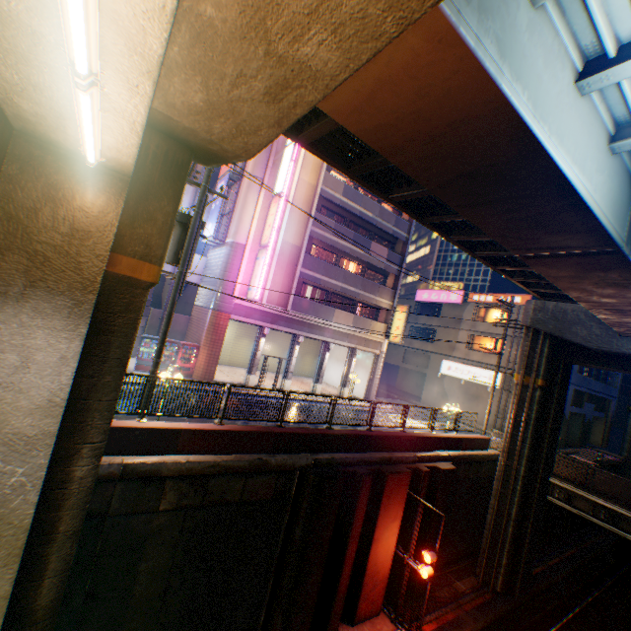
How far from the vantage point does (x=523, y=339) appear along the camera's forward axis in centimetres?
1780

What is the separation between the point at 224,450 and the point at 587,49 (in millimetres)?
11737

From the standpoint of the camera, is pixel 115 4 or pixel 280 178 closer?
pixel 115 4

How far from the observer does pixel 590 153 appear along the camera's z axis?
528cm

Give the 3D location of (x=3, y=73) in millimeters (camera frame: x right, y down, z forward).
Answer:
(-3201, -2483, 3236)

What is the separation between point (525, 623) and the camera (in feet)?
52.2

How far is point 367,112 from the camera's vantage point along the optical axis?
457cm

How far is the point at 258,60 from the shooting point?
307 cm

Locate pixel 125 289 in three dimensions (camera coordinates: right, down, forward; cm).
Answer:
(-352, -48, 586)

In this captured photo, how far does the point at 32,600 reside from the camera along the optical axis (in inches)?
216

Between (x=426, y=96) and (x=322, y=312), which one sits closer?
(x=426, y=96)

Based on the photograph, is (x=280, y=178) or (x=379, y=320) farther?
(x=379, y=320)

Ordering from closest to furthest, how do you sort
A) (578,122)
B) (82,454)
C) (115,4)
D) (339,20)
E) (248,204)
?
(115,4) → (339,20) → (578,122) → (82,454) → (248,204)

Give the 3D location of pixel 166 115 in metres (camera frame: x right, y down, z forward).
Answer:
(-2.11, -2.82, 4.45)

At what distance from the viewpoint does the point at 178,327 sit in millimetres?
23328

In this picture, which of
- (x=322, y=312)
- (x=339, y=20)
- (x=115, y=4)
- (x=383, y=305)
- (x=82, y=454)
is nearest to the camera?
(x=115, y=4)

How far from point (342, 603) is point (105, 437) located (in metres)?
11.5

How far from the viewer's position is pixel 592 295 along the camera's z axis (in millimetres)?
9969

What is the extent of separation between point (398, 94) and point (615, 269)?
743cm

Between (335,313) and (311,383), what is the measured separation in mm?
8492

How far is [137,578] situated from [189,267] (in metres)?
8.73

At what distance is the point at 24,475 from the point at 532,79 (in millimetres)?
9294

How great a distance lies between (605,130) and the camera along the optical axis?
5.58m
